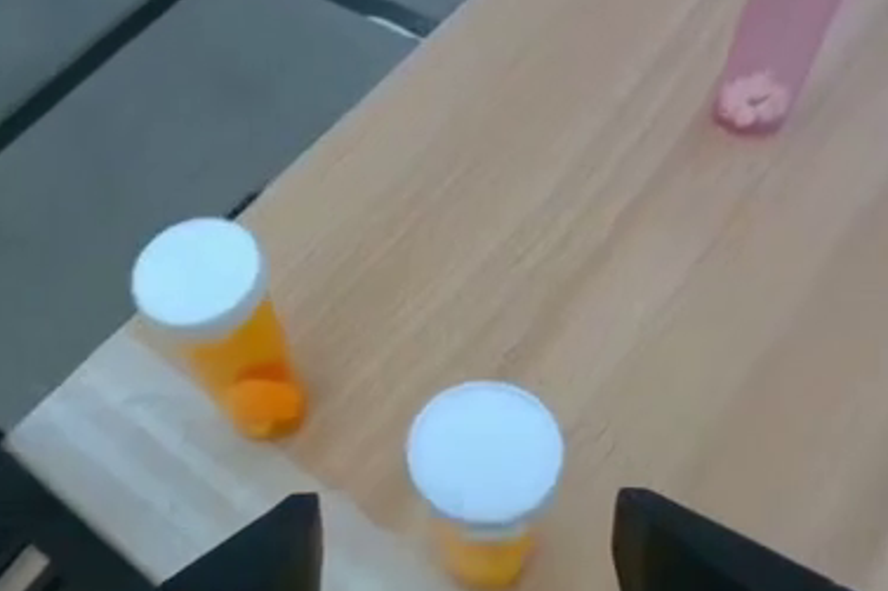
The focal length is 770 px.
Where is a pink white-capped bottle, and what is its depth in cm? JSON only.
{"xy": [769, 71], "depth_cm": 22.4}
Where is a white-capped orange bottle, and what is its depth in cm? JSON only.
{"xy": [203, 264], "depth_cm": 15.7}
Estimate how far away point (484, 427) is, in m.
0.14
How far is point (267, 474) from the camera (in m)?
0.20
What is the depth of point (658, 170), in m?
0.23
